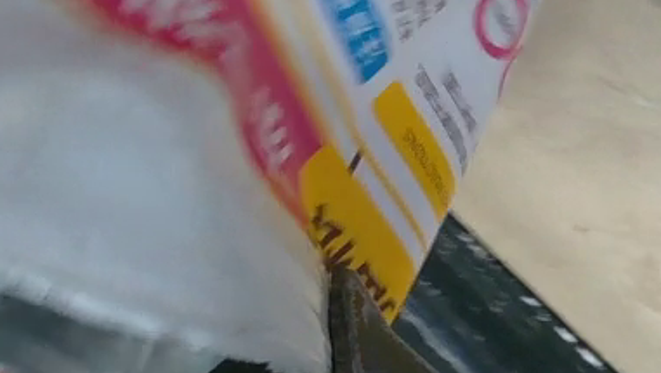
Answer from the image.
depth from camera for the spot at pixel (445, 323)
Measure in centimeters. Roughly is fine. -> 38 centimeters
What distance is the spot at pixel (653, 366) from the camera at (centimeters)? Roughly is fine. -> 31 centimeters
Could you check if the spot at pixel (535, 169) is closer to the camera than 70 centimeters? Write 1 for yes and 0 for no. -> 1
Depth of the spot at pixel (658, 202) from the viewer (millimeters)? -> 280 millimeters
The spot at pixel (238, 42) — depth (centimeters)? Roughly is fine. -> 13 centimeters
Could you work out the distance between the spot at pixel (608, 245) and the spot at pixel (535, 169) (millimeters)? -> 42 millimeters
